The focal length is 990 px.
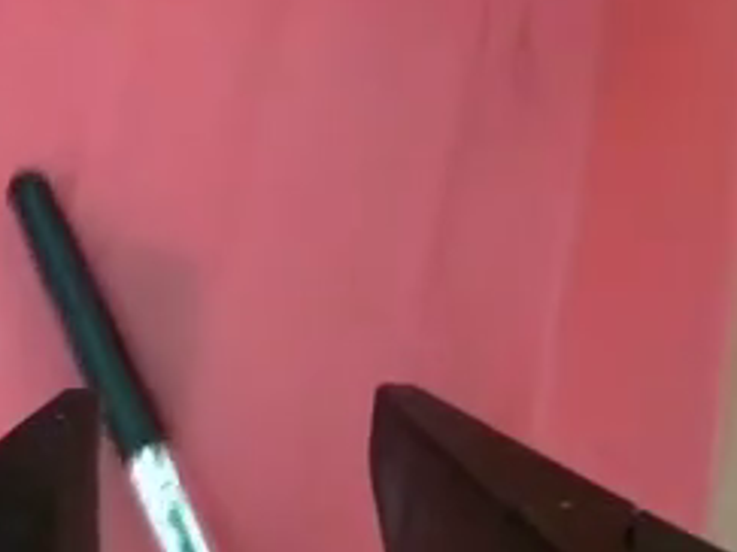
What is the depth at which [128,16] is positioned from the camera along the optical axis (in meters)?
0.231

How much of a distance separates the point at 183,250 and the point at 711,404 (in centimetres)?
11.7

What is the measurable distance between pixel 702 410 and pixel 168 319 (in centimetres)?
11.5

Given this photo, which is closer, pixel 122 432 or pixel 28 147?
pixel 122 432

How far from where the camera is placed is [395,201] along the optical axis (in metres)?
0.229

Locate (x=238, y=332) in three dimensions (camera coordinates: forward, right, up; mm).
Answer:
(220, -30, -13)

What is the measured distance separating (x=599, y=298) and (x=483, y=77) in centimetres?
5.6

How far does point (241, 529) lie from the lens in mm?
212

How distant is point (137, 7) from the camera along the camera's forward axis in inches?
9.13

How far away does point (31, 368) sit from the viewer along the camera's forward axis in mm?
214

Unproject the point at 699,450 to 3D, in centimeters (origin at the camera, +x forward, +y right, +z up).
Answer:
(22.4, 6.7, -3.6)

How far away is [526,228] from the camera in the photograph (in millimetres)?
230

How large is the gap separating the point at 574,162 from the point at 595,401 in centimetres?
5.3

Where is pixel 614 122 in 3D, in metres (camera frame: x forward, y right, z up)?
(0.236, 0.053, 0.034)

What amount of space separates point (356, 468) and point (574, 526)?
0.468 ft

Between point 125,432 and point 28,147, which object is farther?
point 28,147

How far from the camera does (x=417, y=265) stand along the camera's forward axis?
0.742ft

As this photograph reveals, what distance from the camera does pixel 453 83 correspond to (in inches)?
9.25

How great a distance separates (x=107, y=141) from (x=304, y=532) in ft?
0.327

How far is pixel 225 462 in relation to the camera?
214 mm

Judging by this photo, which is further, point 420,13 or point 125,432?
point 420,13
